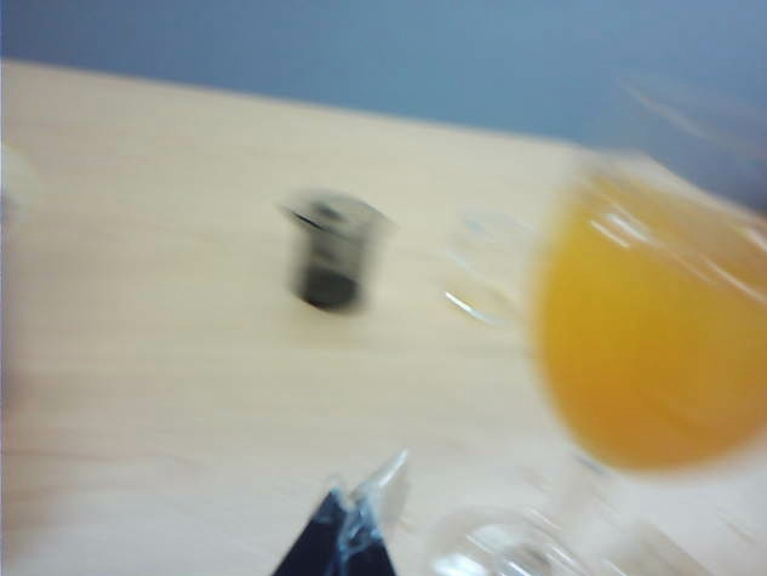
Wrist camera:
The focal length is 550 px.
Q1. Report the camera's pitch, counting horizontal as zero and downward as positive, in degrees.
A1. approximately 33 degrees

